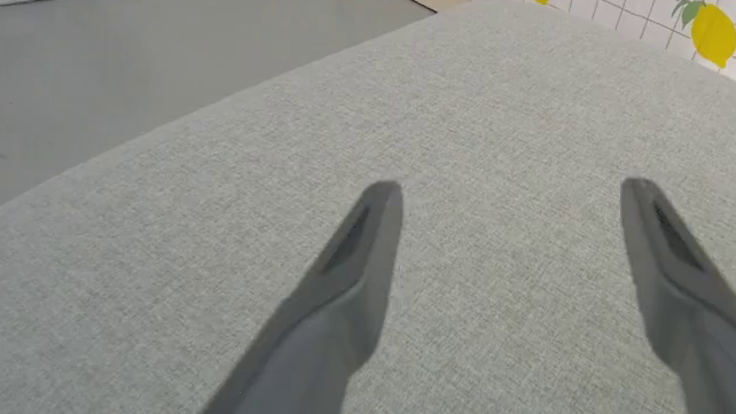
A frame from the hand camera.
Input: Estimate the real-world distance between the surface at (492,108) and the surface at (314,112).
Output: 108 mm
Input: For this image, is the surface at (492,108) less than 640 mm away from the camera? Reply YES or NO.
Output: YES
Input: Verify: the surface at (314,112) has smaller depth from the camera than the surface at (212,69). Reply YES or NO.
Output: YES
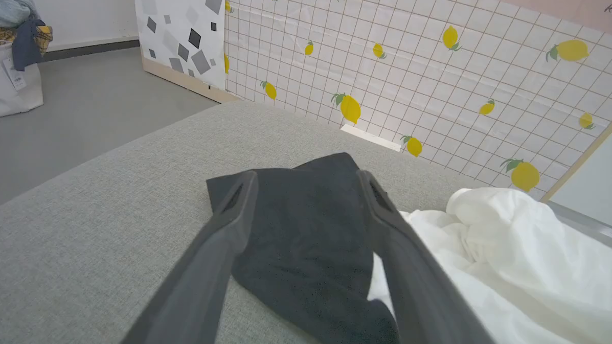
Input: Estimate the real-world distance between the surface at (155,116) and the surface at (264,236).
Output: 1042 mm
Input: For this image, is the surface at (310,53) less than 500 mm away from the camera? Reply YES or NO.
Output: NO
Input: Verify: the surface at (563,67) has smaller depth from the camera than the surface at (155,116). Reply YES or NO.
Output: YES
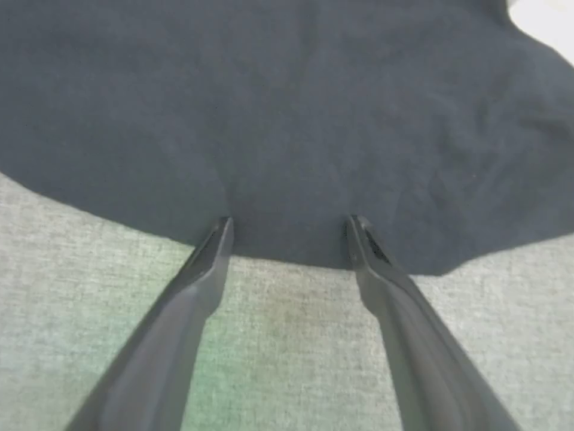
Input: Estimate the real-world distance between the surface at (282,77) and the surface at (43,378).
Output: 139 mm
Input: For this image, is the surface at (333,153) less than 50 mm away from the camera? Reply YES or NO.
Output: NO
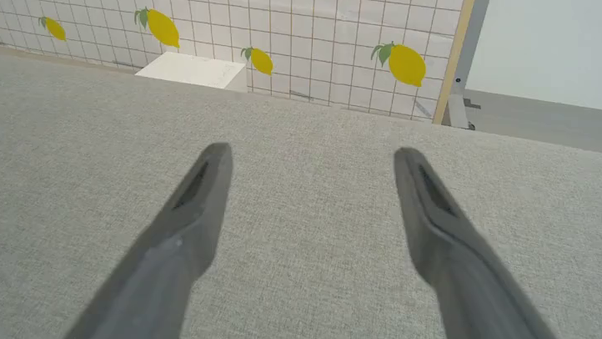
Input: Estimate the real-world distance between the surface at (494,108) and the surface at (503,285).
Output: 1128 mm
Input: For this image, is the surface at (151,306) less than 35 mm away from the camera? Reply YES or NO.
Output: NO
